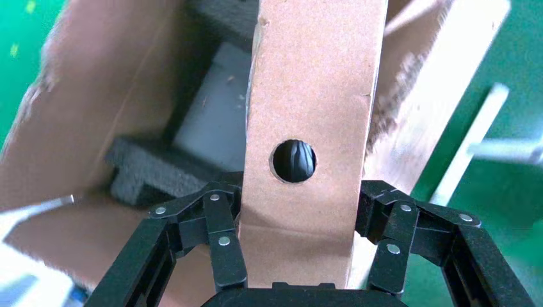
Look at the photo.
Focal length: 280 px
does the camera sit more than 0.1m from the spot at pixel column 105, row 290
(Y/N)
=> N
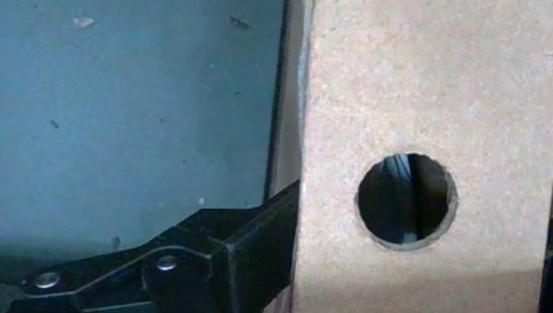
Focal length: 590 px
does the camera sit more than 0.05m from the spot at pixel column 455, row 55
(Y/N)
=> Y
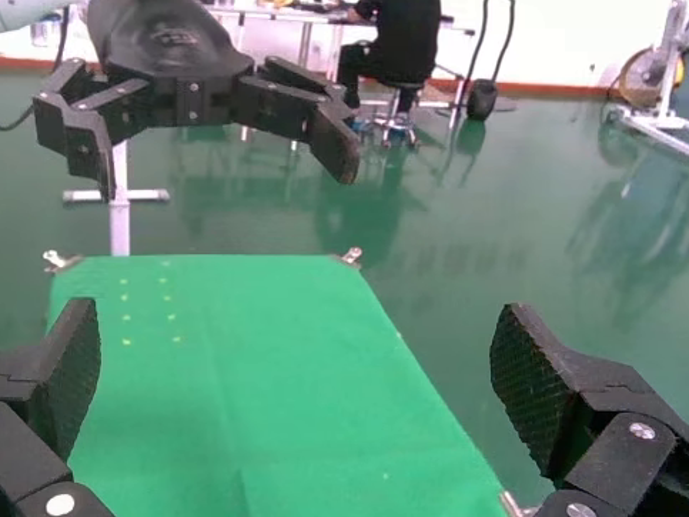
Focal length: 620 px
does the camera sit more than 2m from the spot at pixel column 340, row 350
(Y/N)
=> N
